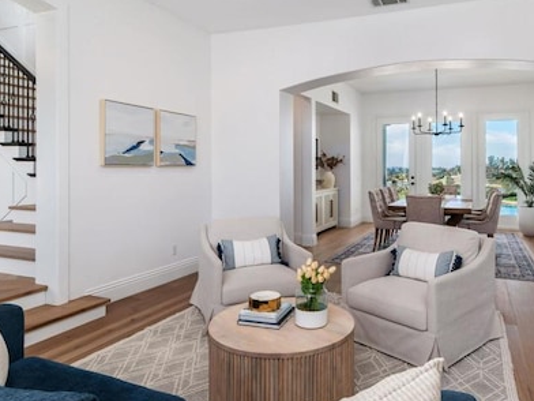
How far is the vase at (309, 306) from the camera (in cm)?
232.6
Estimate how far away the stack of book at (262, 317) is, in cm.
234.9
